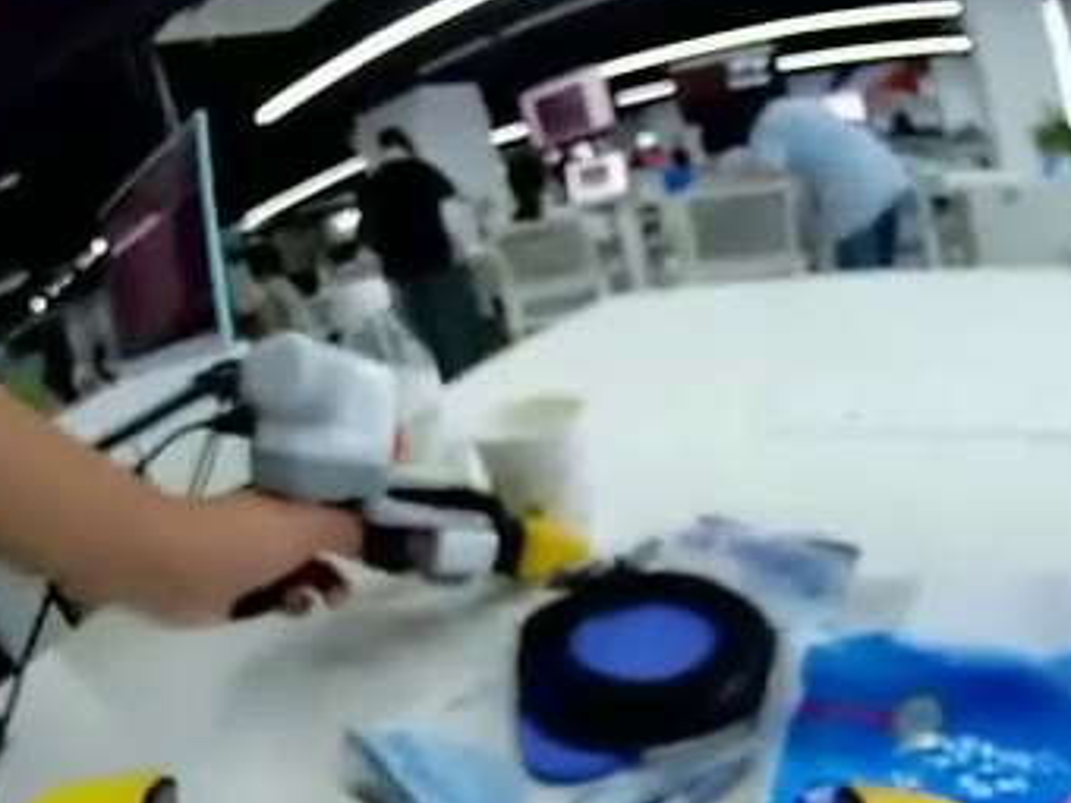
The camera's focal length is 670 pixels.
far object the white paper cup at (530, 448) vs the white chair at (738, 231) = the white chair
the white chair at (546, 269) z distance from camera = 291.6 cm
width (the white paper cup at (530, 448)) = 5.3 cm
